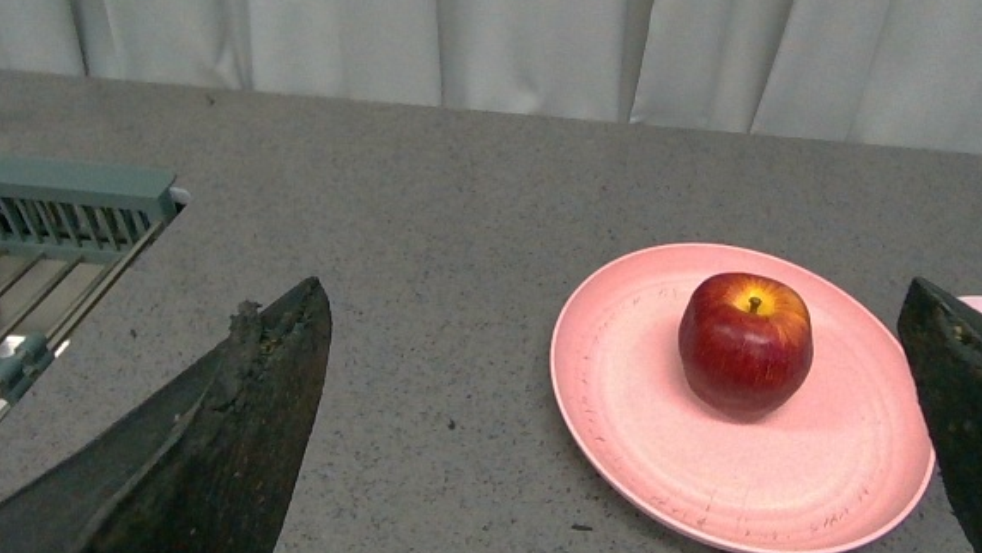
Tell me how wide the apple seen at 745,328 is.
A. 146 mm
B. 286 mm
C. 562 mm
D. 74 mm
D
